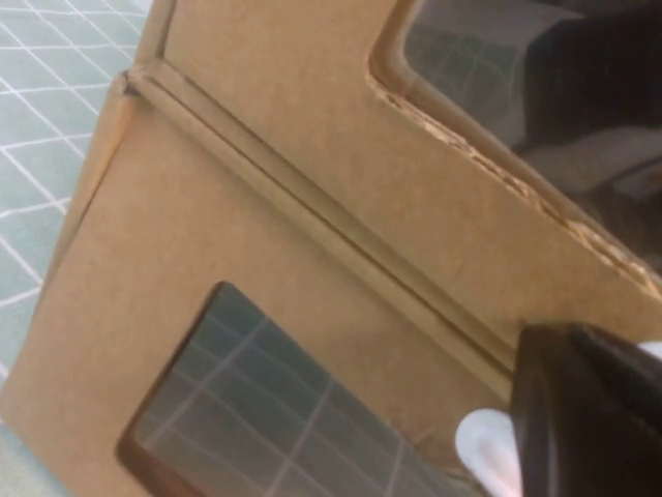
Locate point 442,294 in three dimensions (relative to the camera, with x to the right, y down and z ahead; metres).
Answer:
(0.025, 0.008, 0.129)

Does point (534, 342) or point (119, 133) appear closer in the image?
point (534, 342)

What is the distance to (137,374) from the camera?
181 millimetres

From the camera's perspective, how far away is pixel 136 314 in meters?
0.174

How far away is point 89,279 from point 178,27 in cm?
7.7

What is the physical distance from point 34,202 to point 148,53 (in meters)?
0.201

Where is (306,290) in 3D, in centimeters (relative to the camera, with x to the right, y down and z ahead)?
(-0.4, 0.8, 14.5)

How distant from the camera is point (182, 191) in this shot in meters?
0.153

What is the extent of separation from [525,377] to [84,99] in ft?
1.229

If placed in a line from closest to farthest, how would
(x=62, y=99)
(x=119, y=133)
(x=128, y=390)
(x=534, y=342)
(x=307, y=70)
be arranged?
(x=534, y=342) → (x=307, y=70) → (x=119, y=133) → (x=128, y=390) → (x=62, y=99)

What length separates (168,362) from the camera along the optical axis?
0.571ft

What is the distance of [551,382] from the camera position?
0.276 ft

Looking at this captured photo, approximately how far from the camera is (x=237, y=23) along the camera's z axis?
0.131m

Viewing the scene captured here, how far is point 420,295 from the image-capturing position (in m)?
0.131

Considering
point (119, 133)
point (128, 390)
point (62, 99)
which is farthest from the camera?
point (62, 99)

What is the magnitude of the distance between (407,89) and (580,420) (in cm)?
7.7

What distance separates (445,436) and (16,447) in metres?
0.158

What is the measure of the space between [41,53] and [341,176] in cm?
37.2

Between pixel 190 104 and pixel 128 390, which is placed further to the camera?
pixel 128 390

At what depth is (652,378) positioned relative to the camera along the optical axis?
0.280 ft

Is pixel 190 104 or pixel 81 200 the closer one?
pixel 190 104

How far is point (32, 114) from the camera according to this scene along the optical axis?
0.368 meters

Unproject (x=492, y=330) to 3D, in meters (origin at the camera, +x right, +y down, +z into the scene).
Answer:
(0.034, 0.015, 0.126)
